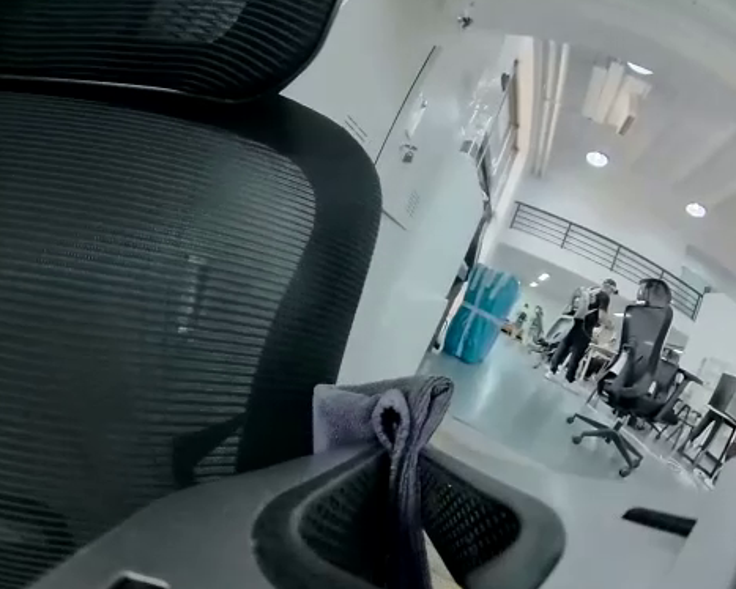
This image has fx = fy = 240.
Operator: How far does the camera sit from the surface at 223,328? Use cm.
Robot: 13.2 cm.
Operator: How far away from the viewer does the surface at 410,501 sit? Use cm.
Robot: 7.8 cm.
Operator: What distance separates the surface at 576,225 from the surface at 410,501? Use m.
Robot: 7.846 m.
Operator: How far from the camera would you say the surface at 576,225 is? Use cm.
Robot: 514.2 cm.
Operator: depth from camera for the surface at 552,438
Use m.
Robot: 1.103 m.
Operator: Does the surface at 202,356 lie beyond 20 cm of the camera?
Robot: No.
